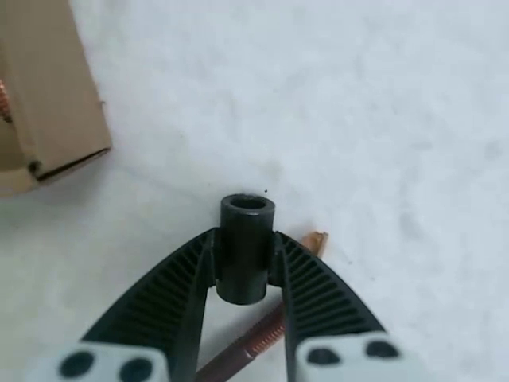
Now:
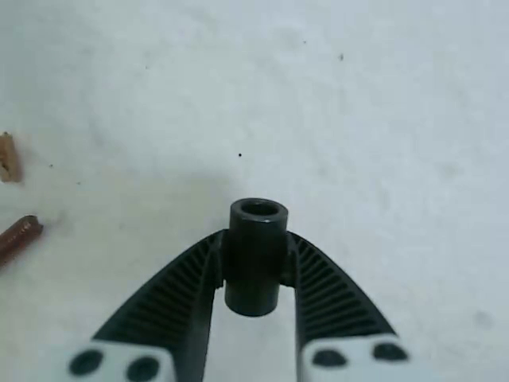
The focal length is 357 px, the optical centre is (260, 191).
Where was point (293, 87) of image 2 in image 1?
out of view
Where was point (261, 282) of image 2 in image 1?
moved
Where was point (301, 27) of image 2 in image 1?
out of view
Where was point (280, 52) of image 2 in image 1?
out of view
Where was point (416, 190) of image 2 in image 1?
out of view
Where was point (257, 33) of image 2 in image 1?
out of view
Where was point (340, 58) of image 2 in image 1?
out of view
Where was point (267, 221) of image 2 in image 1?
moved
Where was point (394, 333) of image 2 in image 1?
on the gripper
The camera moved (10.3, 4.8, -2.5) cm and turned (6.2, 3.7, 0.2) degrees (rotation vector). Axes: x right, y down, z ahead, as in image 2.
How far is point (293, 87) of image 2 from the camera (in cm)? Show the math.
In image 1: out of view, so can't triangulate
Depth ≈ 13.2 cm
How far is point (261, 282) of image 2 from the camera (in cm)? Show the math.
In image 1: it moved, so can't triangulate
Depth ≈ 12.1 cm
